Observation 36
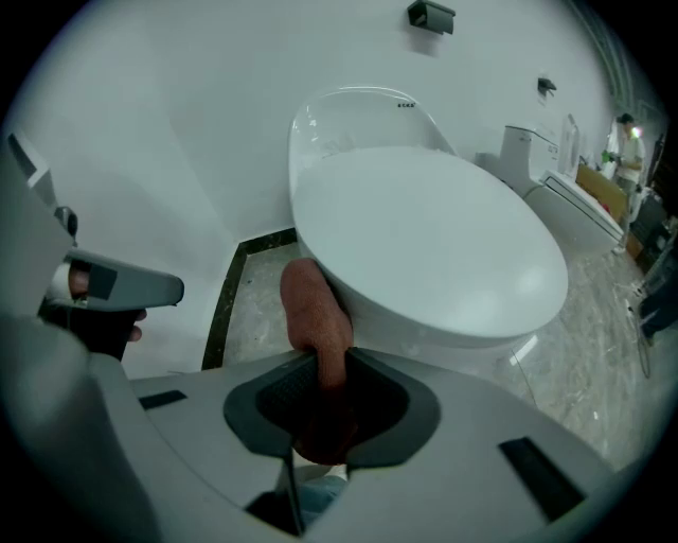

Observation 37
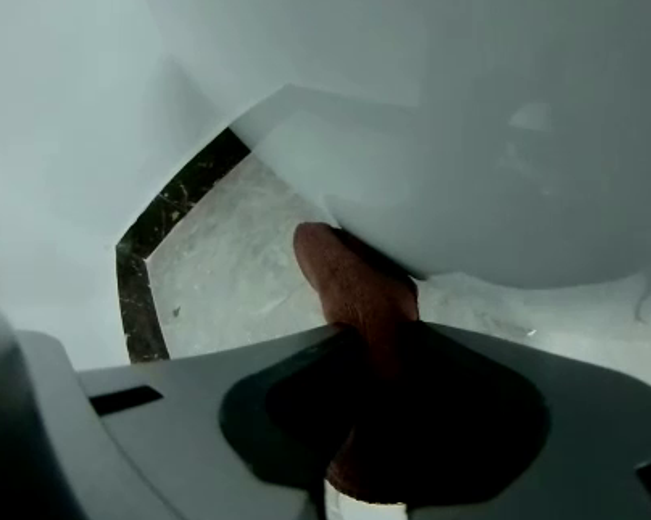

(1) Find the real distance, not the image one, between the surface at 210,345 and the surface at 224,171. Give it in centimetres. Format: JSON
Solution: {"answer_cm": 41.1}
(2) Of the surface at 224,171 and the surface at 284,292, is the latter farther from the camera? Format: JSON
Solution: {"answer": false}
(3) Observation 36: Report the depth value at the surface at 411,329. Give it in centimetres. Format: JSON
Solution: {"answer_cm": 10.3}
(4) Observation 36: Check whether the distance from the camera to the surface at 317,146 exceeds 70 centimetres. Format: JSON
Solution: {"answer": false}
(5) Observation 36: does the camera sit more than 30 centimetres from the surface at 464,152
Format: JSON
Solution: {"answer": true}
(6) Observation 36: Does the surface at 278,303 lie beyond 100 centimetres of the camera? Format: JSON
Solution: {"answer": false}
